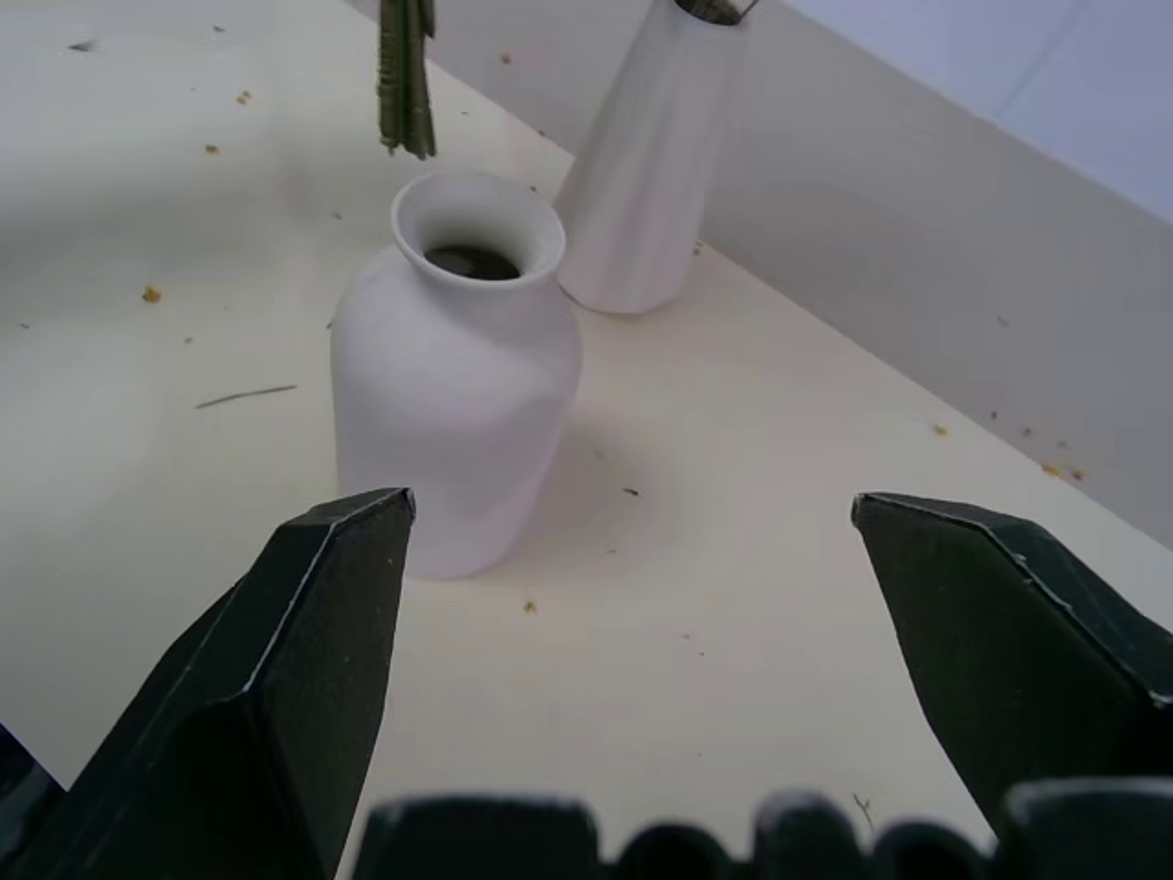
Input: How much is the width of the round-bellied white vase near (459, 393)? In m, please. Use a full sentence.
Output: The round-bellied white vase near (459, 393) has a width of 0.074 meters.
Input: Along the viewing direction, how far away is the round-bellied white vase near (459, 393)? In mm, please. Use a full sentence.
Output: The round-bellied white vase near (459, 393) is at a depth of 208 millimeters.
